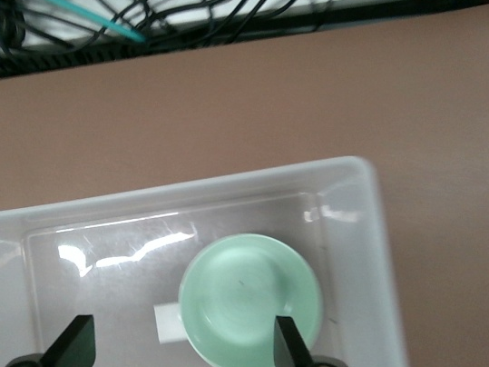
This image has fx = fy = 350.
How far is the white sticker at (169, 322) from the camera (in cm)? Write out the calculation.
Actual size ≈ 3.8 cm
Edges: (166, 303), (173, 342)
Size in the image = sqrt((173 - 166)^2 + (342 - 303)^2) = 40 px
Distance = focal length * actual size / size in the image = 350 * 3.8 / 40 = 33.2 cm
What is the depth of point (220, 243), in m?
0.337
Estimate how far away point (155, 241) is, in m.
0.347
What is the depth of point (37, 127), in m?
0.358
